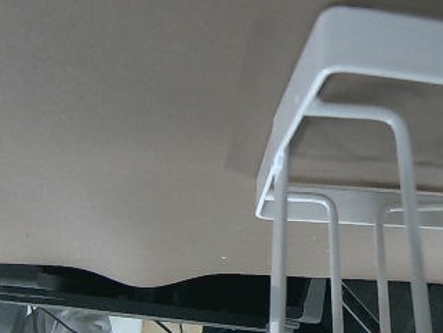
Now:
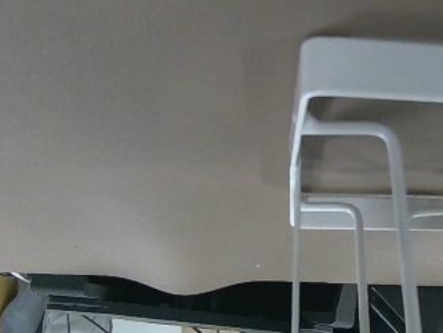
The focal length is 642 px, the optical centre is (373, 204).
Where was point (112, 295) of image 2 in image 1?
[67, 286]
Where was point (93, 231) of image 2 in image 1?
[45, 218]
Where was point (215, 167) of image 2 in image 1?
[179, 151]
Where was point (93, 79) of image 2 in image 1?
[41, 46]
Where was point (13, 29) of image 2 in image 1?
out of view
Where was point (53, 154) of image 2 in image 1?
out of view
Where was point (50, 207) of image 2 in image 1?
out of view
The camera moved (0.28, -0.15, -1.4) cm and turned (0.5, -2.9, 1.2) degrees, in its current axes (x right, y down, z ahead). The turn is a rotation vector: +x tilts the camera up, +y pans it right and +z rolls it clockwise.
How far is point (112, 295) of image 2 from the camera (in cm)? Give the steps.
In image 1: (67, 286)
Lens distortion: small
With the camera's turn undone = (67, 286) rotated by (-0.5, 2.9, -1.2) degrees = (107, 296)
Disparity in x = 107 - 112 = -5 px, too small to triangulate
Depth by eye ≈ 49.4 cm
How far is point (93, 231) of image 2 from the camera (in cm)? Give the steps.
In image 1: (45, 218)
Lens distortion: small
With the camera's turn undone = (45, 218) rotated by (-0.5, 2.9, -1.2) degrees = (85, 230)
Disparity in x = 85 - 93 = -8 px, too small to triangulate
Depth by eye ≈ 33.4 cm
